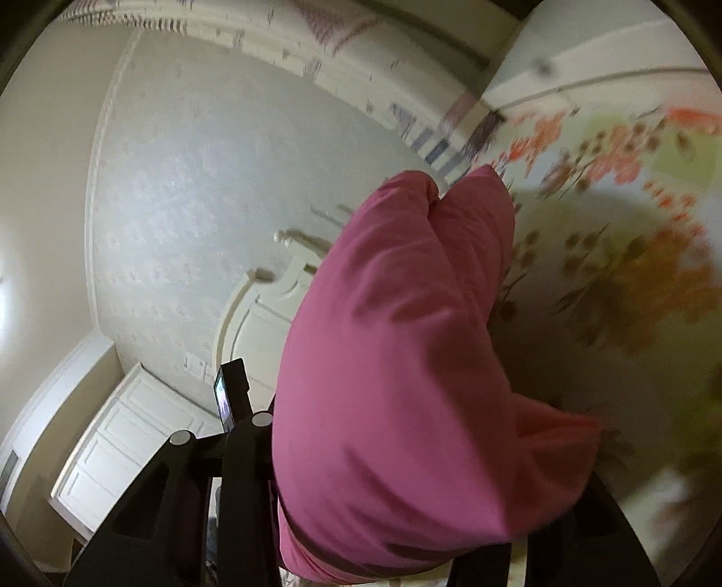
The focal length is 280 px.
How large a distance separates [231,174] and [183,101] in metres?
0.549

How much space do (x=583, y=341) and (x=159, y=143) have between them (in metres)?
1.798

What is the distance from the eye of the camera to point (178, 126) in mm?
1014

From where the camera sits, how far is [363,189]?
3.765 feet

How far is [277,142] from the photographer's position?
106.4 cm

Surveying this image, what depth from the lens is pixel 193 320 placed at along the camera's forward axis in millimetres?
1670

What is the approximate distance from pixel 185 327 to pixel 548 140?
84.02 inches

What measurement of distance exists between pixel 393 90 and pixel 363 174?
757 millimetres

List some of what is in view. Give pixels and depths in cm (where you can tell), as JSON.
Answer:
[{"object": "bedsheet", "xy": [632, 271]}, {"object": "small lit screen", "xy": [224, 398], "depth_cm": 27.1}]

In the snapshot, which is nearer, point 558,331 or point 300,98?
point 558,331

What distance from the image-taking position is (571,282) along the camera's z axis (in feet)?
0.490

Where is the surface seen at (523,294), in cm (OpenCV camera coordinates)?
(12.6, -0.5, 19.4)

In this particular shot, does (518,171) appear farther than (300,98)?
No

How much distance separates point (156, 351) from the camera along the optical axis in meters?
1.928

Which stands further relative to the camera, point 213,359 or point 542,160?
point 213,359

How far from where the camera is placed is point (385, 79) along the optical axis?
0.359 meters

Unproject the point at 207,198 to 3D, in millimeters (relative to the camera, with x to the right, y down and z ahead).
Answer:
(-805, -526, 1221)

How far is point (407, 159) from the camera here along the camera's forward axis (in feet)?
3.477
